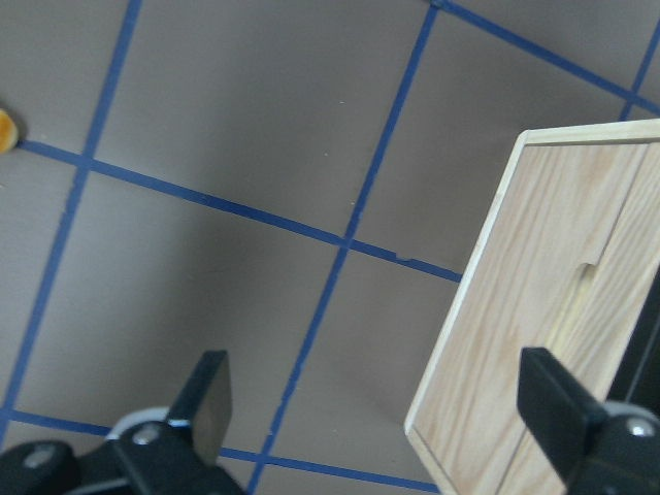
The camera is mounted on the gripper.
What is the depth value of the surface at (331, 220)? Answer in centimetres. It's roughly 45.9 cm from the lens.
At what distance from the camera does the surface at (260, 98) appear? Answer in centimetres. That's 42.5 cm.
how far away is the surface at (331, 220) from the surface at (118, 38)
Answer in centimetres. It's about 23.5 cm.
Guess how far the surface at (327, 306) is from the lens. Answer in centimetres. It's about 47.5 cm away.
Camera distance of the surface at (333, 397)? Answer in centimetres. Approximately 49.6 cm.
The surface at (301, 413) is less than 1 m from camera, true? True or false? true
